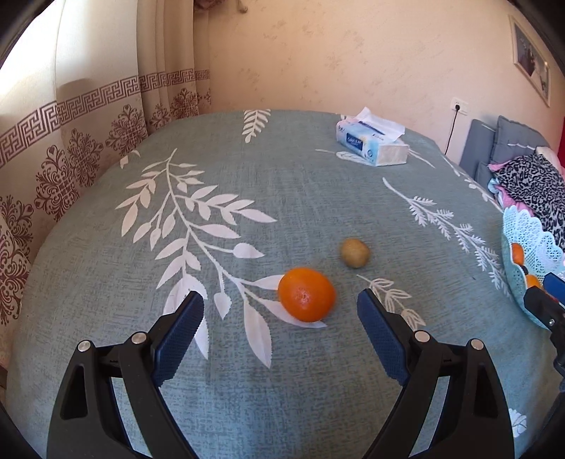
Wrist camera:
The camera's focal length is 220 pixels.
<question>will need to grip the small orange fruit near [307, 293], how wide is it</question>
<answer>4.0cm</answer>
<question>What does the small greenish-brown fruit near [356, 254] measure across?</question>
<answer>2.7cm</answer>
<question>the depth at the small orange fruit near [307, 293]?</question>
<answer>13.9cm</answer>
